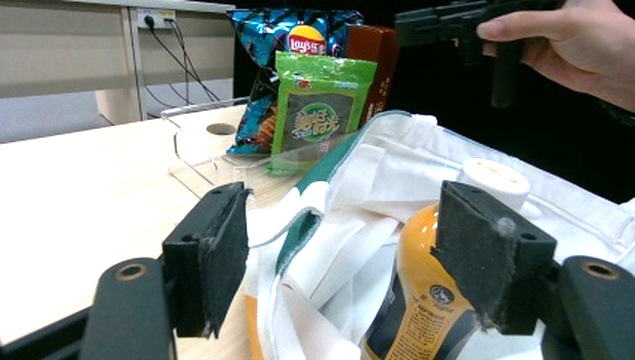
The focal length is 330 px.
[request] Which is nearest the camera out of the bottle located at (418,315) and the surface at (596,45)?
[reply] The bottle located at (418,315).
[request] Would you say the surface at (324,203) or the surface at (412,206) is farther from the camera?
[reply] The surface at (412,206).
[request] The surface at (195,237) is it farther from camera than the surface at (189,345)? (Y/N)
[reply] N.
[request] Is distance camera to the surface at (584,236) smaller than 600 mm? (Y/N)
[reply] Y.
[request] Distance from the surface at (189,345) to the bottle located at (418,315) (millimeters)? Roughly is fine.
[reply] 158 mm.
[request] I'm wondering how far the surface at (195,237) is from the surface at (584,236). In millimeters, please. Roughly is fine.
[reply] 340 mm.
